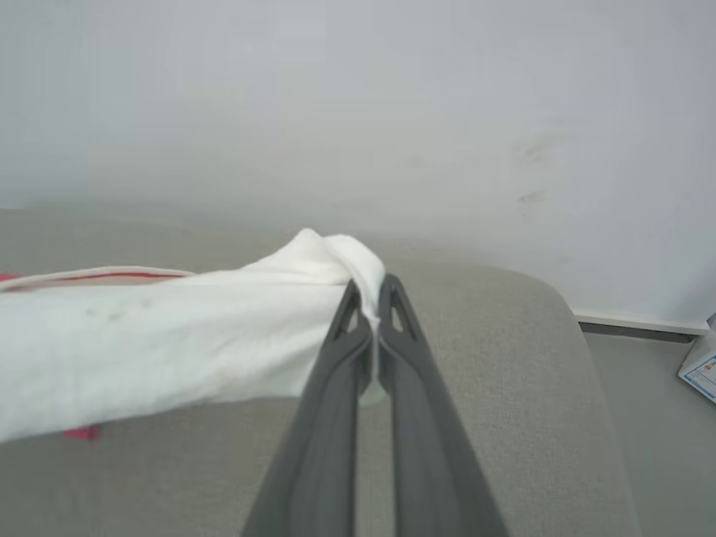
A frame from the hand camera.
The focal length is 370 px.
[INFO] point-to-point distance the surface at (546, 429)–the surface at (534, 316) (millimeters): 163
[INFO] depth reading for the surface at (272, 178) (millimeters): 691
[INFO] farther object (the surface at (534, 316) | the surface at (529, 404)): surface at (534, 316)
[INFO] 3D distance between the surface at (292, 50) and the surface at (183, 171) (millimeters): 330
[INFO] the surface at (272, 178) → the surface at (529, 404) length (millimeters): 561
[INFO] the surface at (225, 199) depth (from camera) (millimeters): 744
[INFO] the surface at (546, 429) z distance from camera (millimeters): 384
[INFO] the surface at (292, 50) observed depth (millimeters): 524
